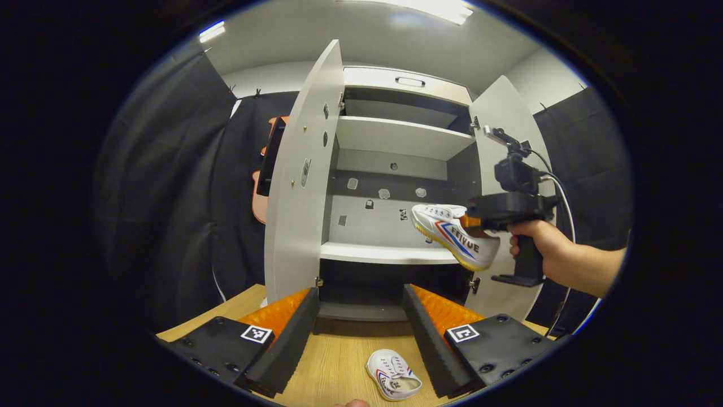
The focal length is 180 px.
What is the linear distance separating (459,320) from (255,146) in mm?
1204

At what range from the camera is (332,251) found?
0.491m

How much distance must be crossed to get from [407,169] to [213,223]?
3.451ft

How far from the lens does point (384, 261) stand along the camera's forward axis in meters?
0.453

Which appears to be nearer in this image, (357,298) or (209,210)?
(357,298)

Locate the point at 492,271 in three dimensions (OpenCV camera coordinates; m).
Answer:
(0.352, 0.195, 0.360)

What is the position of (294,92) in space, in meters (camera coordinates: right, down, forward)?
(-0.459, -0.884, 0.934)

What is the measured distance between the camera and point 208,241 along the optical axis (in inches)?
27.42

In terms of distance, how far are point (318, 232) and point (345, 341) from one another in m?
0.395

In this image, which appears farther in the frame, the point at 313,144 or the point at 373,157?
the point at 373,157

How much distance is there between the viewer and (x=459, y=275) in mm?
533

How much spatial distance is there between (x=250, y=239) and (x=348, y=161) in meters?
0.731

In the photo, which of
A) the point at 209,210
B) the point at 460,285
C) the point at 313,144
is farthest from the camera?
the point at 209,210

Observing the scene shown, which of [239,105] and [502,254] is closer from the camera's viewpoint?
[502,254]

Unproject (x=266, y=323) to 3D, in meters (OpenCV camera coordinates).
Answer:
(-0.057, 0.078, 0.075)

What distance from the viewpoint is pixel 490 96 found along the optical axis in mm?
347

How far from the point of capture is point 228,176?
83.3 cm

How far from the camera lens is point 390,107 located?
2.126ft

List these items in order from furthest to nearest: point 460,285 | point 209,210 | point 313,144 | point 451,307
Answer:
point 209,210 > point 460,285 > point 313,144 > point 451,307

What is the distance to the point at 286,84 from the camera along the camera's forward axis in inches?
38.15

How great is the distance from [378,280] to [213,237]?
0.897 metres

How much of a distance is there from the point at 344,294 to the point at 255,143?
105.1 centimetres

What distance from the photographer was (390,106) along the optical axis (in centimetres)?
64.5
